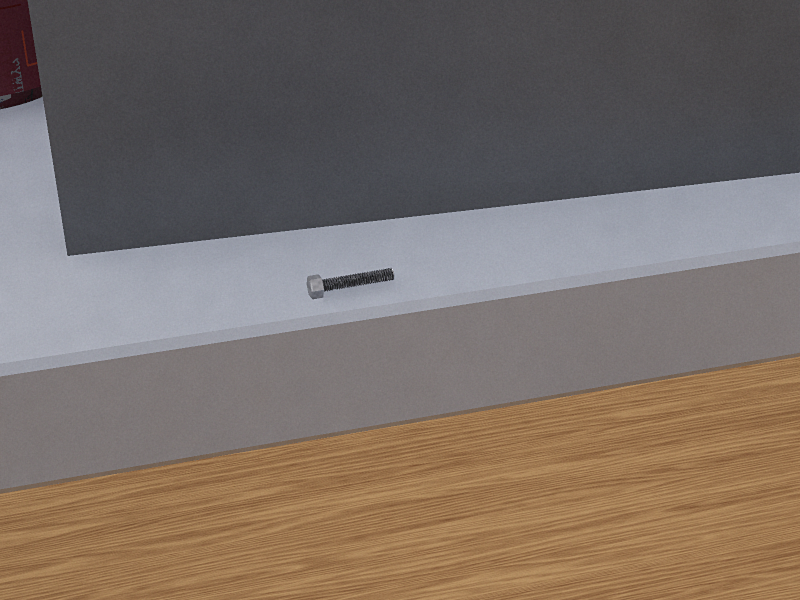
Tell me the distance from the camera to the surface at (793, 57).
37.7 centimeters

camera to the bolt at (346, 281) distance pls
32.3 centimeters

So how far away from us is the surface at (641, 163) in this picture?
38.0 centimeters

how far is the surface at (641, 163) from the bolt at (346, 281) in real life
9.9 centimeters

Quick one: how much further out is the surface at (103, 504) than the surface at (58, 4)?
125.9 centimeters

Compared to the surface at (516, 135), how much farther from the lens is the surface at (448, 526)?
113.4 centimeters

Work out how far the surface at (516, 135) is from the surface at (793, 57).
7.6 centimeters

